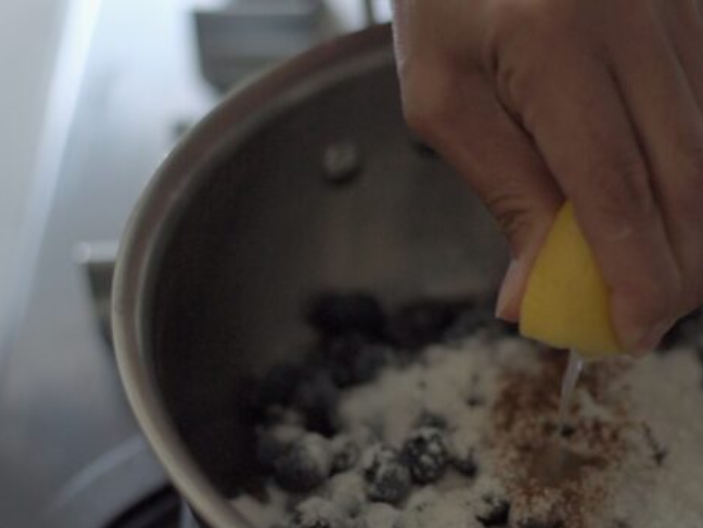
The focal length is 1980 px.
Find the distance between the yellow lemon at x=568, y=293 and the blueberry at x=346, y=315. Measure in cm.
Answer:
roughly 12.3 cm
How far away from the viewer does the yellow lemon sit (cm)?
Answer:
roughly 43.3 cm
What's the range from the camera to the blueberry at x=346, y=315 (cm)?
Answer:
roughly 54.3 cm
